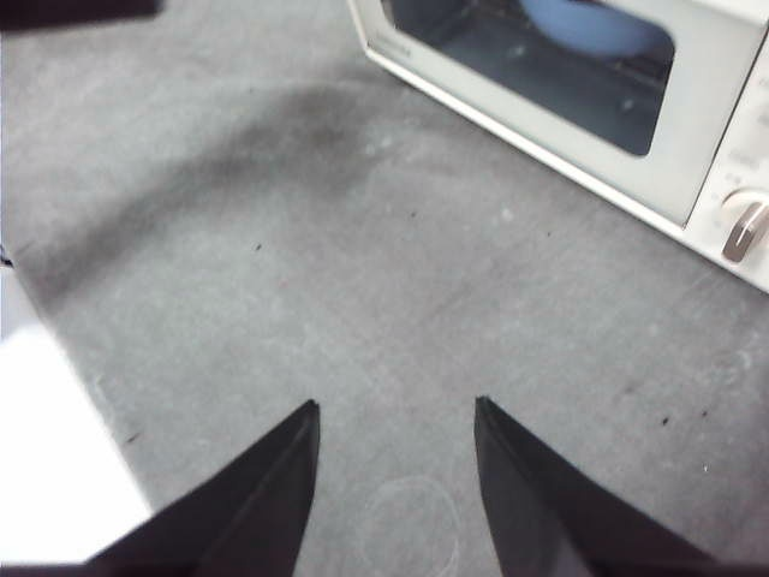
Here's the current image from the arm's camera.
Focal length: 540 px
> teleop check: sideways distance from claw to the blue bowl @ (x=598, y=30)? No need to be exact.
10 cm to the right.
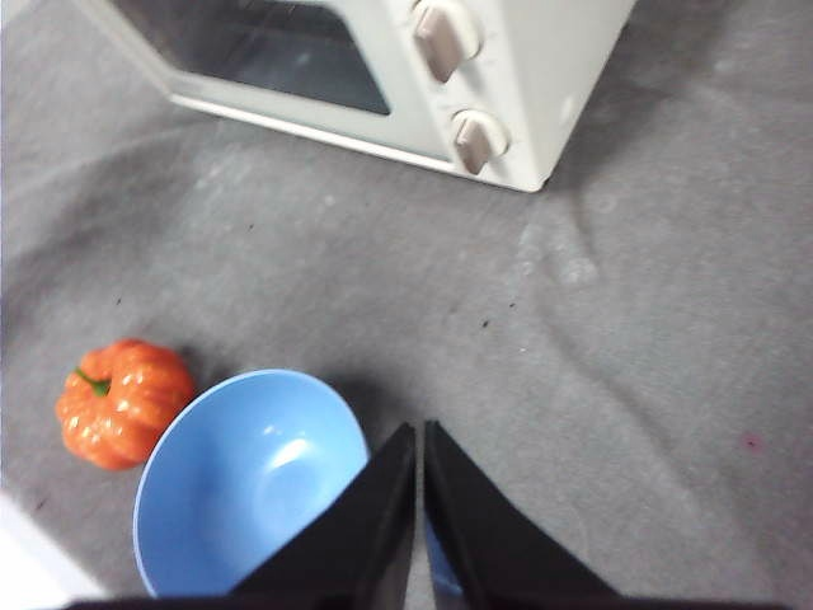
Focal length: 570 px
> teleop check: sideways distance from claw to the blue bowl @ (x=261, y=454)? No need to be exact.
10 cm to the left.
